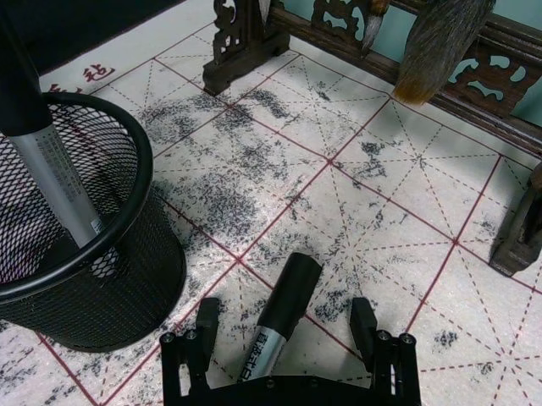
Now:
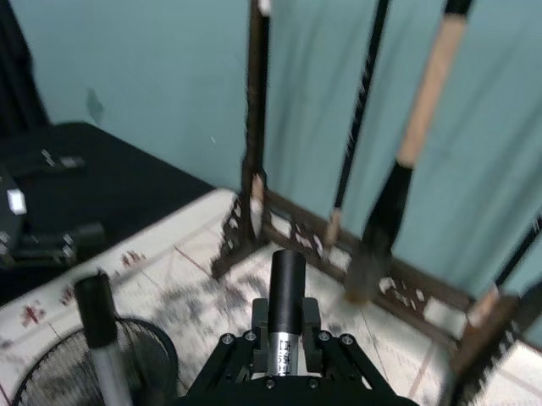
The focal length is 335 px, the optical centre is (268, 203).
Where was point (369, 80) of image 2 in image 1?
out of view
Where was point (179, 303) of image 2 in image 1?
[164, 121]
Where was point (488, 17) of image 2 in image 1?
out of view
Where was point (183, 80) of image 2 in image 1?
out of view
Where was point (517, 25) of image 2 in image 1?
out of view
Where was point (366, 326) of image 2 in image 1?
[409, 144]
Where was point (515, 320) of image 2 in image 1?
out of view
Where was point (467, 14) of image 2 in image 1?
out of view
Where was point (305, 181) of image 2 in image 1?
out of view
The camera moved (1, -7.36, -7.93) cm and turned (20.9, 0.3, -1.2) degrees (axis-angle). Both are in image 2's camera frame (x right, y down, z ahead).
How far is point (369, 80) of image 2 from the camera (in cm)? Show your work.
Same point in image 1: out of view, so can't triangulate
Depth by eye ≈ 21.1 cm
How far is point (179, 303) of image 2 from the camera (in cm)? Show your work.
Same point in image 1: (164, 121)
Lens distortion: small
Corrected for the turn = (164, 121) rotated by (-20.9, -0.3, 1.2) degrees = (165, 243)
Disparity in y = 243 - 303 = -60 px
Pixels from centre = 243 - 203 = 40 px
Depth = (focal length * move down - pixels from centre * move ahead) / disparity = (335 * (-7.36) - 40 * (-7.93)) / (-60) = (-2465.6 - (-317.2)) / (-60) = -2148.4 / (-60) = 35.8 cm
